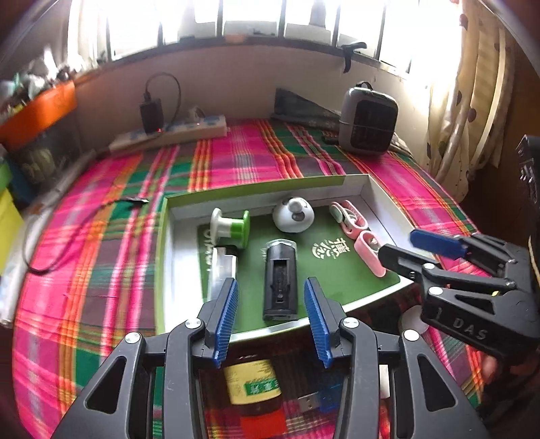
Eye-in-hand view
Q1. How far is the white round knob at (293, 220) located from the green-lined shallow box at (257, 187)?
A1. 0.050 meters

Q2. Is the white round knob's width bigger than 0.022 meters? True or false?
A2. true

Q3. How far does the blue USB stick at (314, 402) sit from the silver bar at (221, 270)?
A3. 0.125 meters

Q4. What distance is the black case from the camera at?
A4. 0.151 meters

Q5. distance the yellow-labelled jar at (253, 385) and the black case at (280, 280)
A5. 0.078 meters

